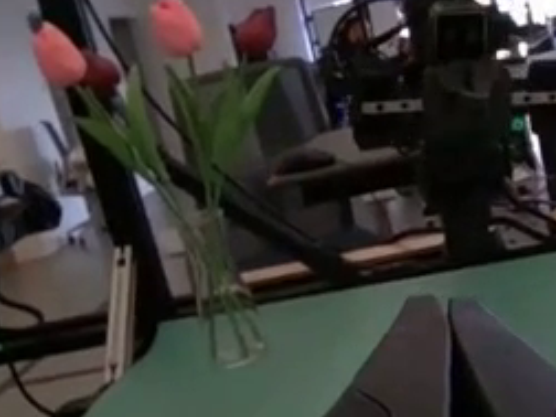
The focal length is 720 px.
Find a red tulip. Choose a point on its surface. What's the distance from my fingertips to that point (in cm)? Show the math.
Where the fingertips would meet: pixel (449, 324), depth: about 10.9 cm
Red tulip: pixel (175, 20), depth: about 55.2 cm
Forward = object depth - fingertip depth = 55.2 - 10.9 = 44.3 cm
Right of the fingertips: about -16.8 cm
Down from the fingertips: about -15.9 cm
Total distance = sqrt(forward^2 + right^2 + down^2) = sqrt(44.3^2 + (-16.8)^2 + (-15.9)^2) = 50.0 cm
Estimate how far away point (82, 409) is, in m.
0.629
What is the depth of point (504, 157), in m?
0.735
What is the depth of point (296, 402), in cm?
55.3
